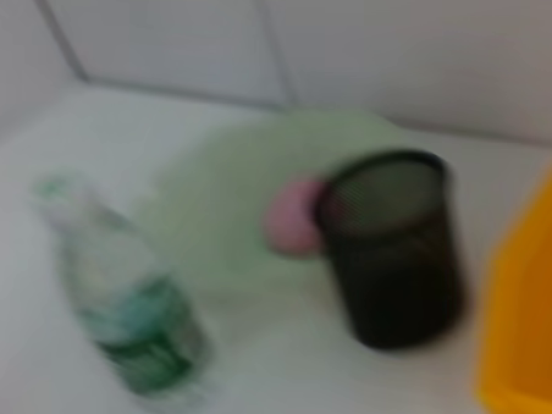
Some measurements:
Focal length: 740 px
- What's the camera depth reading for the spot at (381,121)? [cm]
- approximately 64.1 centimetres
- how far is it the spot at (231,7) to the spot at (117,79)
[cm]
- approximately 28.8 centimetres
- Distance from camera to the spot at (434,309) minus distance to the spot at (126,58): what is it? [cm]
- approximately -44.9 centimetres
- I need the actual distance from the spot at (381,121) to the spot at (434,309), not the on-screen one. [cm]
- approximately 24.1 centimetres
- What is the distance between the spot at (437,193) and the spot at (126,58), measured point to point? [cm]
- approximately 57.3 centimetres
